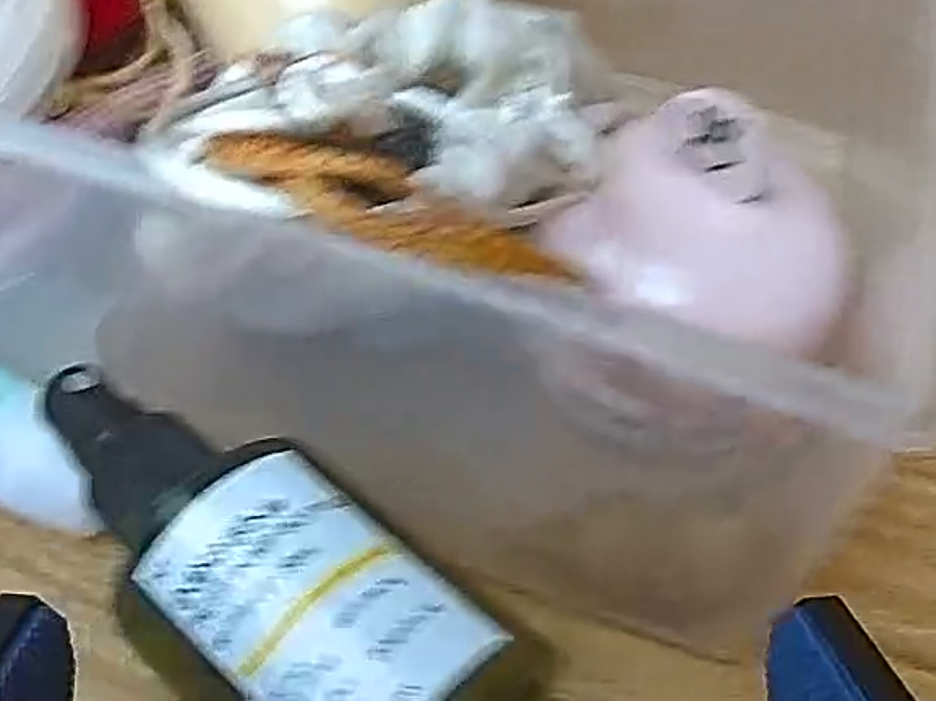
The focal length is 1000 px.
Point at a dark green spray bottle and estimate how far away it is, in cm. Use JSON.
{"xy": [370, 688], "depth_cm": 11.2}
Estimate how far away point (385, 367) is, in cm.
12.8
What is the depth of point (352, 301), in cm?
11.9
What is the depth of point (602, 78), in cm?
17.5
